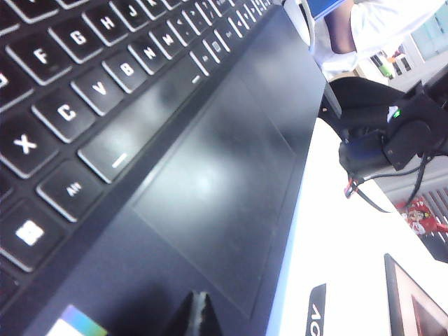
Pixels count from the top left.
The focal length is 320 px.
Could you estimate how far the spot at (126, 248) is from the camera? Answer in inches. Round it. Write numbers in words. Four inches.
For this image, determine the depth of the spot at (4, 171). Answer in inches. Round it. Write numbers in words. Three inches.
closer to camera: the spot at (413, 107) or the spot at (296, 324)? The spot at (296, 324).
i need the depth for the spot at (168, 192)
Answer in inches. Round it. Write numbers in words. Four inches.
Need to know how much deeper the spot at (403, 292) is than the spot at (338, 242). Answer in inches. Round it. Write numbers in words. Three inches.
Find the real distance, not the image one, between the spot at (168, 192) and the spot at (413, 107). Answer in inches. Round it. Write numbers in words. Fifteen inches.
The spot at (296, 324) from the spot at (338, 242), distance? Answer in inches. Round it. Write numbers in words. Five inches.
